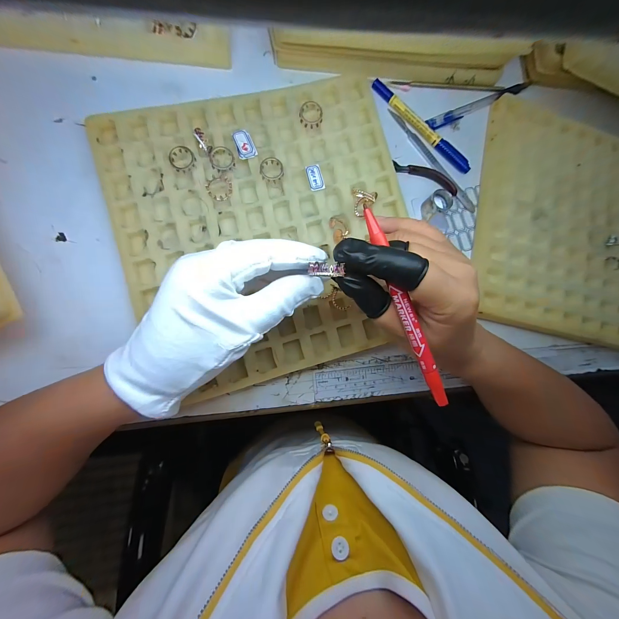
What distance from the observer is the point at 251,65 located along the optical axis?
272 mm

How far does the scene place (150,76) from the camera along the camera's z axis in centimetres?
25.5

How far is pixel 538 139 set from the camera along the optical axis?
0.299 m

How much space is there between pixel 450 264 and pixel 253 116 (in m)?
0.232

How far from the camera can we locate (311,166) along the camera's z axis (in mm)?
247

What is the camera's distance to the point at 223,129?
244mm

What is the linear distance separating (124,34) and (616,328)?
1.929ft

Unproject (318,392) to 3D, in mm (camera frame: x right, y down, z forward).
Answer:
(9, 80, 252)

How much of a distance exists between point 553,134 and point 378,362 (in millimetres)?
339

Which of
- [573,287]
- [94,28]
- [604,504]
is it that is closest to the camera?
[604,504]

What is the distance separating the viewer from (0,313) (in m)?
0.172

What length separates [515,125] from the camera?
11.77 inches

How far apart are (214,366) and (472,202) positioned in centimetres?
32.2

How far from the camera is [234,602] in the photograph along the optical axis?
0.467 ft

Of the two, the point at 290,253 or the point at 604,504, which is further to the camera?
the point at 604,504

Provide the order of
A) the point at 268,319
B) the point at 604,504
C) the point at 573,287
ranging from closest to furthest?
1. the point at 268,319
2. the point at 604,504
3. the point at 573,287

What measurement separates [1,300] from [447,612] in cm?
32.7

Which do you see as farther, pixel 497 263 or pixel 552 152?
pixel 552 152

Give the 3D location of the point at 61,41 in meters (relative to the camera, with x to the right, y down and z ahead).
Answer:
(-0.222, -0.240, 0.232)

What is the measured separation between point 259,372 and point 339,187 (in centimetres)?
19.1

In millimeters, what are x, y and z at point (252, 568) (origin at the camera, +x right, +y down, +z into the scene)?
(-34, 153, 154)

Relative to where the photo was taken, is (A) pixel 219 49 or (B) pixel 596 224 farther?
(B) pixel 596 224

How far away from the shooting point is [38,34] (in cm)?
22.7
